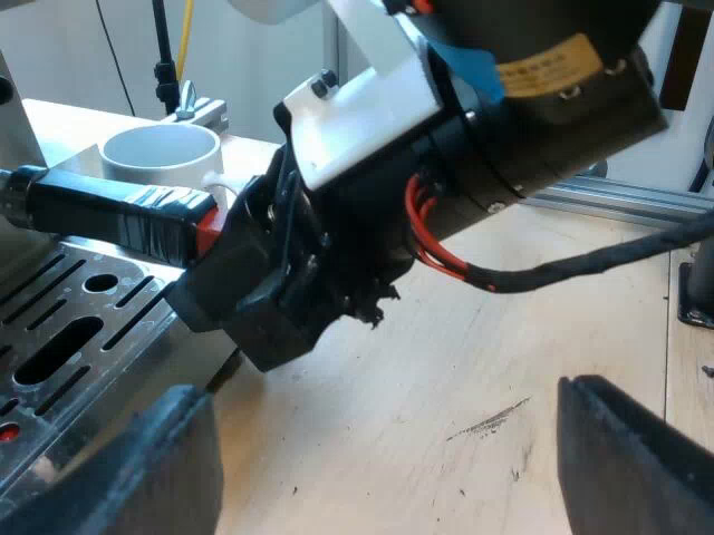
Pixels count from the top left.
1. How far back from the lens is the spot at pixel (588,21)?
0.172 m
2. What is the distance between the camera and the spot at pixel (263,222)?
0.255 m
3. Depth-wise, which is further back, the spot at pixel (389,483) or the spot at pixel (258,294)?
The spot at pixel (389,483)
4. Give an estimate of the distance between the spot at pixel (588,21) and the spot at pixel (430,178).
0.074 m
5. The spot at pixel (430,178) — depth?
0.231 m
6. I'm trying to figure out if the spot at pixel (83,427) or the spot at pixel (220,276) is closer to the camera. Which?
The spot at pixel (220,276)
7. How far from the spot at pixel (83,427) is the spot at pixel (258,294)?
0.125 m
